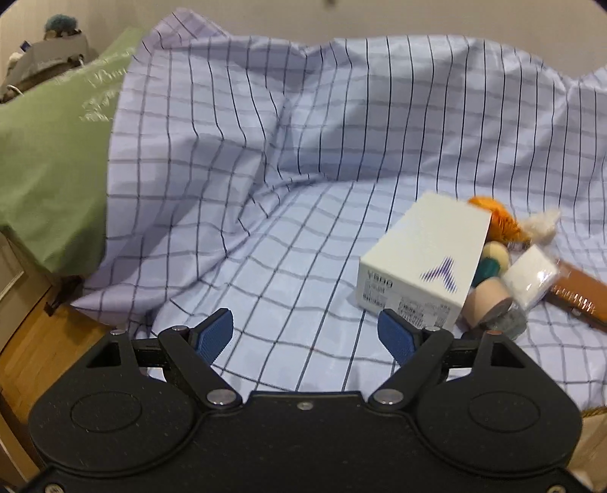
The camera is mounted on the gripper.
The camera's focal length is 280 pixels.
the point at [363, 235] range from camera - 35 cm.
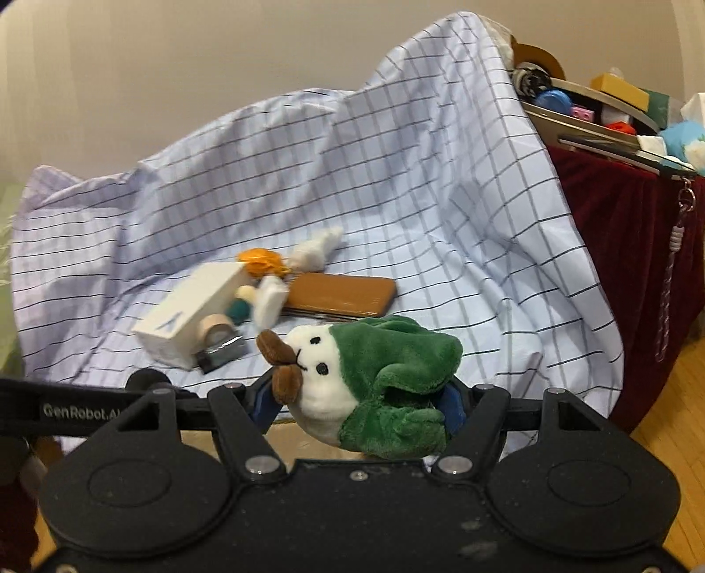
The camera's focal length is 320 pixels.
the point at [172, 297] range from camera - 42 cm.
